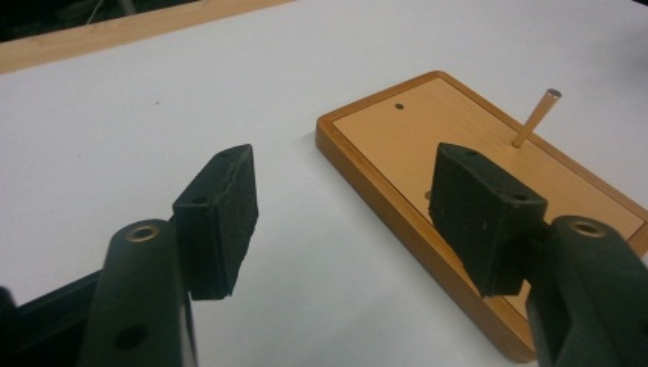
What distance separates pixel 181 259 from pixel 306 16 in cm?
35.1

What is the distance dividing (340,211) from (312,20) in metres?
0.245

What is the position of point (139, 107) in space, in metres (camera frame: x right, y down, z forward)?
(-0.137, -0.057, 0.245)

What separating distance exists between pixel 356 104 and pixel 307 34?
138mm

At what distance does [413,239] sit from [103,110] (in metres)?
0.234

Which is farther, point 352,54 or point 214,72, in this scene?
point 352,54

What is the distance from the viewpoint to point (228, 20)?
1.122 ft

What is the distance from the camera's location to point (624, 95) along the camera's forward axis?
0.302 m

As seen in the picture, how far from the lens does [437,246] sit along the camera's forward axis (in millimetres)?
169

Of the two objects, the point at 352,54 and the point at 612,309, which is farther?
the point at 352,54

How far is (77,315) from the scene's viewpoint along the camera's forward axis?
6.2 cm

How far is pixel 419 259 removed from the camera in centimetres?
17.9

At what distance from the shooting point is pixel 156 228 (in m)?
0.073

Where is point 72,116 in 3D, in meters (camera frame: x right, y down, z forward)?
(-0.179, -0.047, 0.234)

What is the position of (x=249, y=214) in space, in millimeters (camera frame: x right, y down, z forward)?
(-22, 9, 100)

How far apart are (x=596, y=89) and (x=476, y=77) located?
11.3 cm

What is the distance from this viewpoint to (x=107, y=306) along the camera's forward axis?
5.4 centimetres

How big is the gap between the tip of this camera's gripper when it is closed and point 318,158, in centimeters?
11.9

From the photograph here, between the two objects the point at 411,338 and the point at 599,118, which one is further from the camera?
the point at 599,118

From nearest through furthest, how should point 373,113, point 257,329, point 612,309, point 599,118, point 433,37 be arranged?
1. point 612,309
2. point 257,329
3. point 373,113
4. point 599,118
5. point 433,37

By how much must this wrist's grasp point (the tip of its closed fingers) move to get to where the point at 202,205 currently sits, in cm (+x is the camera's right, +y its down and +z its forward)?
(-3.1, 0.9, -3.5)

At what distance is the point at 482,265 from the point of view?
3.29 inches

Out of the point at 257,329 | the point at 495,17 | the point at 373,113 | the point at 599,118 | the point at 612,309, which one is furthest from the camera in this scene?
the point at 495,17

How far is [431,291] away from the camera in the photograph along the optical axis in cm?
17.2

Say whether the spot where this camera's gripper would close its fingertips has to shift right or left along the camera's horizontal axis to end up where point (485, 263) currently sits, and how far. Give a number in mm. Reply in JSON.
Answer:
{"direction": "right", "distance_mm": 35}

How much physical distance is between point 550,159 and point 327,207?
0.485ft

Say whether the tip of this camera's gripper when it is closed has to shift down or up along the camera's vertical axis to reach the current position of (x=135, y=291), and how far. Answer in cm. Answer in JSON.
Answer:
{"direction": "down", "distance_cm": 2.3}
